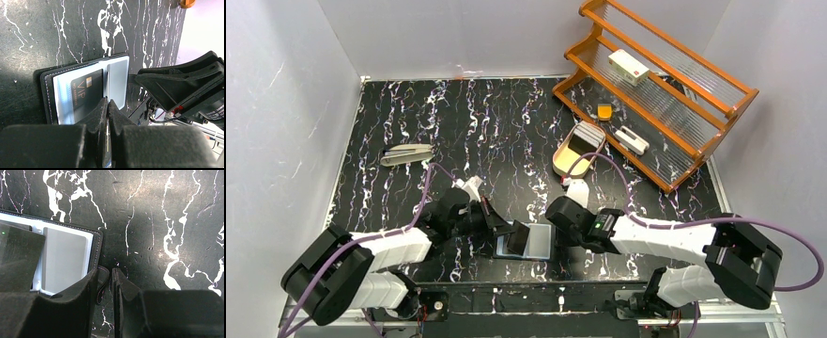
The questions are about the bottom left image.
**Could you estimate how far the matte pale grey card at x=64, y=261 is from the camera?**
about 16.4 centimeters

**Which way should I jog the tool to line it up with the matte pale grey card at x=64, y=261, left or right?**
left

